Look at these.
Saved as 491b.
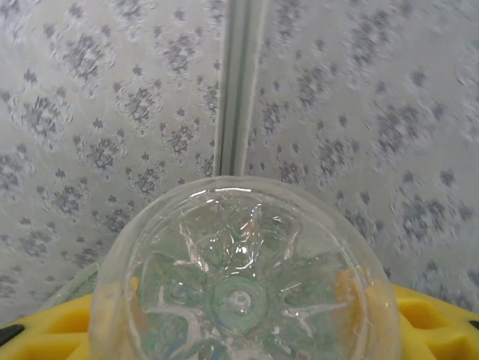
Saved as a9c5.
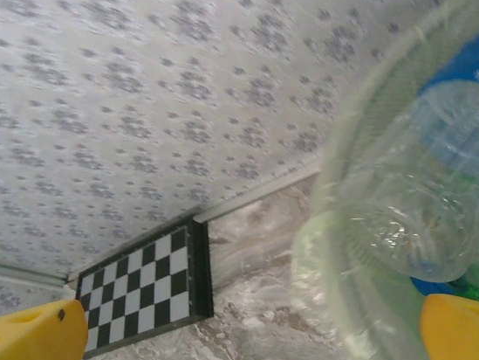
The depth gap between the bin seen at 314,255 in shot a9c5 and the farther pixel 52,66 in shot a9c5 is 22.8 cm.
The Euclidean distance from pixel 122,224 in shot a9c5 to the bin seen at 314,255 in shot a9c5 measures 62.1 cm.
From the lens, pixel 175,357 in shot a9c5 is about 56.3 cm away.
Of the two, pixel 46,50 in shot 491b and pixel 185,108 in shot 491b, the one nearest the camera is pixel 46,50 in shot 491b.
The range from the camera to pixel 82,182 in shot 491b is 41.5 cm.
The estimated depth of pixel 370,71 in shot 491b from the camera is 27.4 cm.
